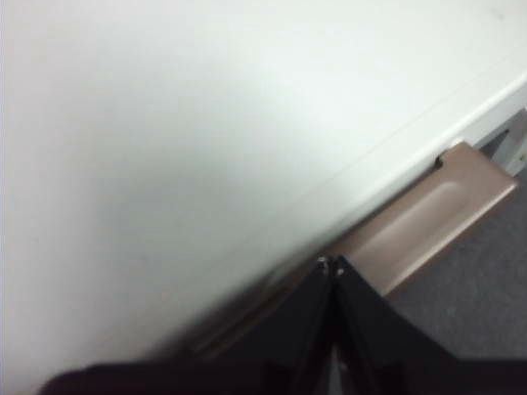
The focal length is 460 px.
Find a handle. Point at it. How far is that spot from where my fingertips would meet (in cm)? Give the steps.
Where the fingertips would meet: at (337, 290), depth ≈ 12.3 cm
Handle: at (434, 219), depth ≈ 16.4 cm
Ahead = object depth - fingertip depth = 16.4 - 12.3 = 4.1 cm
Right of the fingertips ≈ 3.5 cm
Down from the fingertips ≈ -1.5 cm
Distance = sqrt(ahead^2 + right^2 + down^2) = sqrt(4.1^2 + 3.5^2 + (-1.5)^2) = 5.6 cm
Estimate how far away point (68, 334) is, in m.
0.133
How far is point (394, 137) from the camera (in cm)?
16.2
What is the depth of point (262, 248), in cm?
14.4
